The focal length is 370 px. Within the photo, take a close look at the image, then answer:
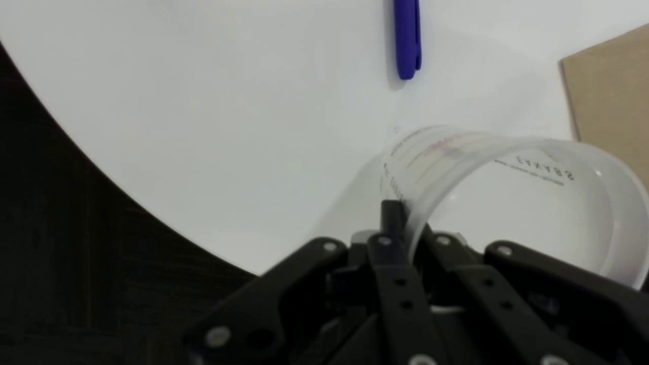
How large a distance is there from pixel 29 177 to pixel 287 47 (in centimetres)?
113.0

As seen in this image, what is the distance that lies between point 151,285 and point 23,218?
40.1 centimetres

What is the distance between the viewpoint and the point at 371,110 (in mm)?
249

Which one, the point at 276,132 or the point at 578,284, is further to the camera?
the point at 276,132

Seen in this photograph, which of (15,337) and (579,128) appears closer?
(579,128)

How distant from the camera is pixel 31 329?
46.42 inches

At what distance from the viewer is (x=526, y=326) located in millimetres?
79

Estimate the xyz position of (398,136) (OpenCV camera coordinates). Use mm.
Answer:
(48, -33, 255)

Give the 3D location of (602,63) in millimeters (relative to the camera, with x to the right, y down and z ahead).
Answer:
(178, -79, 242)

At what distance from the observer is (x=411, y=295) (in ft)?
0.304

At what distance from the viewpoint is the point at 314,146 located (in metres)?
0.256

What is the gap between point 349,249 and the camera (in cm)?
12.7

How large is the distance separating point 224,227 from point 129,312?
3.631 ft

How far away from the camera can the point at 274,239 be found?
10.85 inches

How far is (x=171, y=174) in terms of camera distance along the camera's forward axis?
0.846 ft

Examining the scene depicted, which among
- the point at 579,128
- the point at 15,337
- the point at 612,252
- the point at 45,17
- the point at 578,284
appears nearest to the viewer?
the point at 578,284

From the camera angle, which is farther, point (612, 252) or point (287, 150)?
point (287, 150)

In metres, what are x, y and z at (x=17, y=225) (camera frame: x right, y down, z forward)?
(-0.894, 0.121, 1.072)

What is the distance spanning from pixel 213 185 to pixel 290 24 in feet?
0.391

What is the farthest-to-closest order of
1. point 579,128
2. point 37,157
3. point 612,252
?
point 37,157, point 579,128, point 612,252

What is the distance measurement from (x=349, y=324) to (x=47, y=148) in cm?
117.8

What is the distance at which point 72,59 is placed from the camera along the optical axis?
233 millimetres

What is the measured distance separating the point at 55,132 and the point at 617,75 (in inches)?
46.77
